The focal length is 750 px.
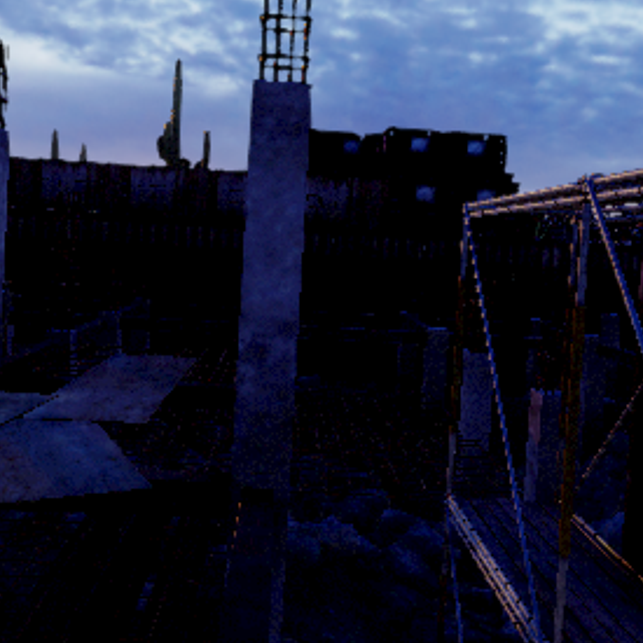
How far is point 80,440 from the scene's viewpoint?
9091 millimetres

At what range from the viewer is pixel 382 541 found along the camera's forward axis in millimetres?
17157

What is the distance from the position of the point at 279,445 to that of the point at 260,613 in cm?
265

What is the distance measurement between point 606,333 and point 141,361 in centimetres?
2485

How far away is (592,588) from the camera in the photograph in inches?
308

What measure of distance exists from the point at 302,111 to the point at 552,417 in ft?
26.2

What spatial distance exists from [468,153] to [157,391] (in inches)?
1124

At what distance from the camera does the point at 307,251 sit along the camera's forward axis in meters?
32.2

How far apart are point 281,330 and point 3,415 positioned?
14.6 feet

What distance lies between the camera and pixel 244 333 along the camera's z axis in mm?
7666

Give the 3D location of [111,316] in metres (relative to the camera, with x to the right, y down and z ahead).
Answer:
(-6.29, -0.22, 22.46)

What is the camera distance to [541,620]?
23.4 ft

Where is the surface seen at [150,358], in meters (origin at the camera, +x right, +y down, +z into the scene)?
(-3.42, 0.70, 15.13)

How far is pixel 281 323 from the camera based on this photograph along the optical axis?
7.68 m

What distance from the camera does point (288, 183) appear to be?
7.52m

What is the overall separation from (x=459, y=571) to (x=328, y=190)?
21687 mm

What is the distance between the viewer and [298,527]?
45.7 feet

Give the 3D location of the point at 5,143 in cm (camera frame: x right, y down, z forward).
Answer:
(-537, -306, 1254)
